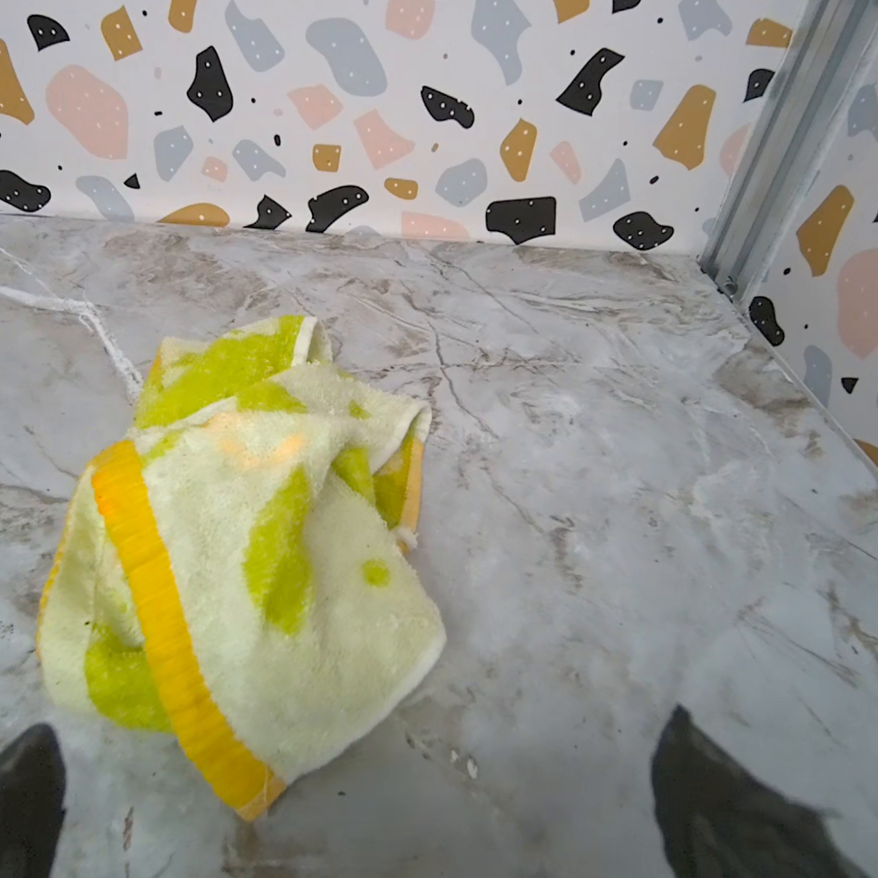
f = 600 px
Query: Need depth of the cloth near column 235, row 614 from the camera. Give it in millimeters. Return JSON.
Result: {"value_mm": 163}
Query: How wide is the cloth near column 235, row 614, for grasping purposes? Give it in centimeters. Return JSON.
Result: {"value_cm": 11.7}
